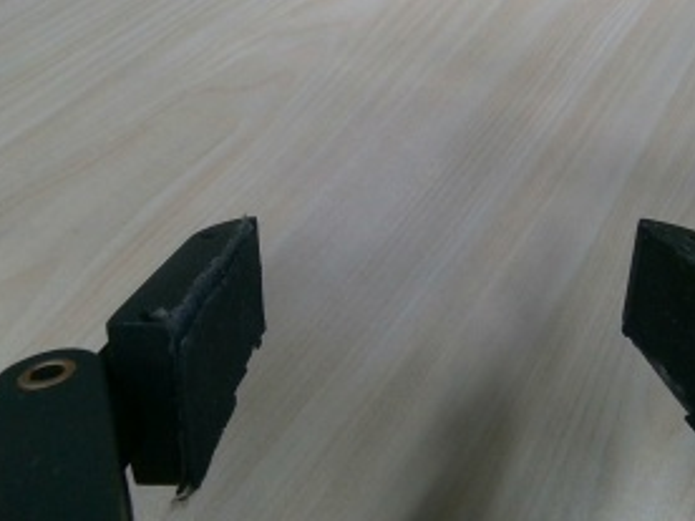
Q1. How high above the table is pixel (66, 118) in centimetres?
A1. 0.0

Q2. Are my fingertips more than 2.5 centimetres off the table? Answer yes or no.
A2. yes

